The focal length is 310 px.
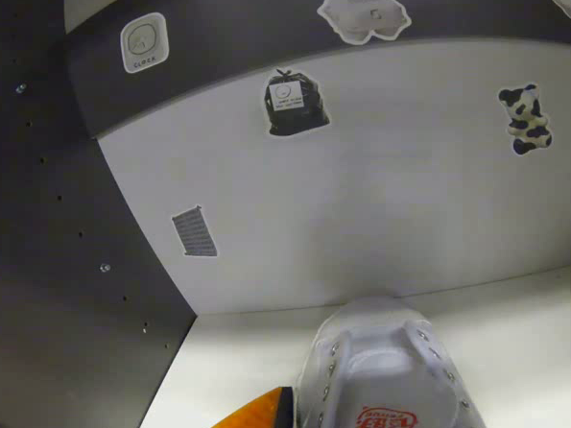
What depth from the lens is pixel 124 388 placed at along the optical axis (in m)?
0.165

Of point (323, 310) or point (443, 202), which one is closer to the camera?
point (443, 202)

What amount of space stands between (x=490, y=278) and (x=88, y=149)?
33.5 centimetres

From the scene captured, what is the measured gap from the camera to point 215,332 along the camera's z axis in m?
0.257

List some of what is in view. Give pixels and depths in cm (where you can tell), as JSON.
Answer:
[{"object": "pale cabinet shelf", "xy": [530, 376], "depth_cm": 12.4}, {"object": "back wall", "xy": [405, 194], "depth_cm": 18.4}, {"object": "red tongue logo", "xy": [388, 422]}]

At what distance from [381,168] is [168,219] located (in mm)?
160

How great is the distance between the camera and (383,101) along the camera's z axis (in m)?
0.157

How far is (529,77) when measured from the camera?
12.4cm

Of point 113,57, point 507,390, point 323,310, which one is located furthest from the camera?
point 323,310

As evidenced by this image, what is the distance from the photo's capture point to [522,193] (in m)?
0.164

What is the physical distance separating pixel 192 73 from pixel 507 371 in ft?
0.975

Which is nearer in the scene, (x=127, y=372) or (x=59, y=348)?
(x=59, y=348)

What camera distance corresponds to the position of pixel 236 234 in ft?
0.731

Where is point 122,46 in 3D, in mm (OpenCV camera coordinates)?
(-112, -133, 158)

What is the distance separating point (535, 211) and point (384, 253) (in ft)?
0.403

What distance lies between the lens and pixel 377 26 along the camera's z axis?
134 millimetres

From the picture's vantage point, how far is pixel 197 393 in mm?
197

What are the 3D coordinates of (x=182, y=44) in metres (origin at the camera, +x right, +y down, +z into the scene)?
(-0.065, -0.120, 0.155)
